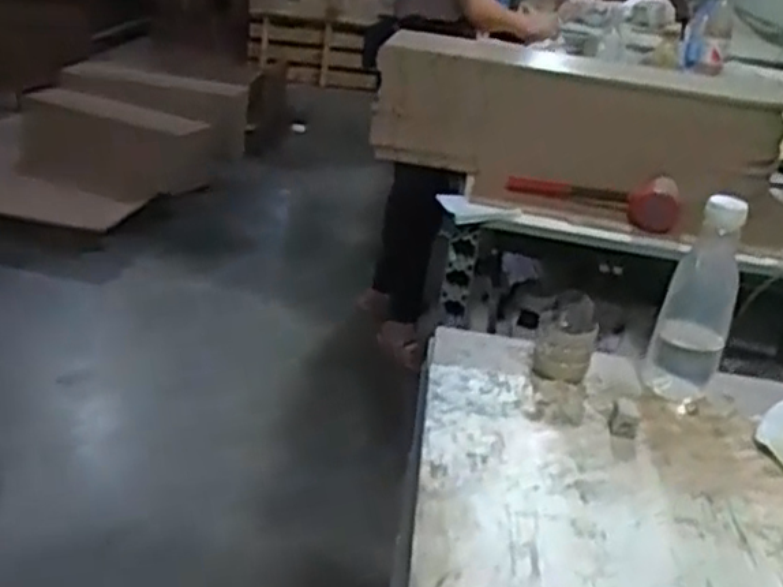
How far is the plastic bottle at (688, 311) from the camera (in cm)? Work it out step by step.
Opposite edges: (735, 197), (668, 400)
Physical span ≈ 22.3 cm
Span in the image = √((735 - 668)² + (400 - 197)²) = 214 px
Focal length ≈ 920 px
Depth = focal length · physical span / span in the image = 920 · 22.3 / 214 = 95.9 cm
